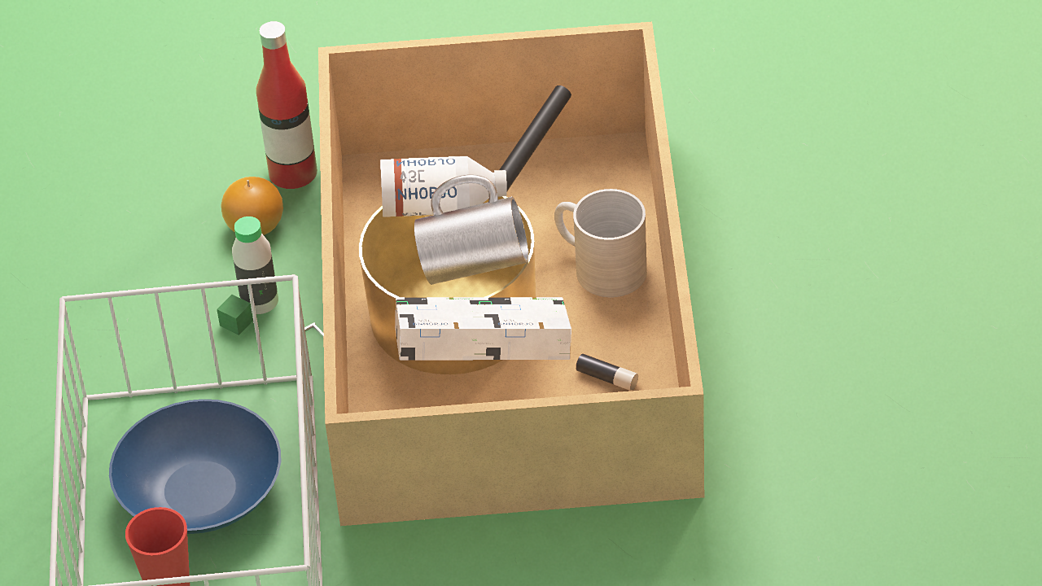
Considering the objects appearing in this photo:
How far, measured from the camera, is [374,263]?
11.251ft

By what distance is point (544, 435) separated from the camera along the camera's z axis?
10.306 ft

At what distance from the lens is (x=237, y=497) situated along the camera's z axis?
3258 millimetres

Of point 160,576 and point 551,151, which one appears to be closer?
point 160,576

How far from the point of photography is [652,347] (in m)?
3.386

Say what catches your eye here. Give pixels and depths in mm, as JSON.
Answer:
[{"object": "battery", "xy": [606, 372], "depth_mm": 3337}, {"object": "bottle", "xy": [426, 177], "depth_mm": 3348}]

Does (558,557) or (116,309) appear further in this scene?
(116,309)

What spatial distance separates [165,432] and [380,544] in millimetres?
288

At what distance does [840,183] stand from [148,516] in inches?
37.99

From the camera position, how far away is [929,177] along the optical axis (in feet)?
11.677

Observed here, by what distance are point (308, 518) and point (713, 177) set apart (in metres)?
0.783

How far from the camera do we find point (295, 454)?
3.304 metres

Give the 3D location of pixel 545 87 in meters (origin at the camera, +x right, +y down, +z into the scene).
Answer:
(0.030, -0.249, 3.574)

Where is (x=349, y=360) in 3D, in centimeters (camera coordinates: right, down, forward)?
(-19.7, 7.7, 339.5)

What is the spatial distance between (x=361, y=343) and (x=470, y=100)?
360mm

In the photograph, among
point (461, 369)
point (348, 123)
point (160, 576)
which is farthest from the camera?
point (348, 123)

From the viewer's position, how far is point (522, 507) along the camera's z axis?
3.225 meters

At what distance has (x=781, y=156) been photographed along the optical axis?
3.598 meters
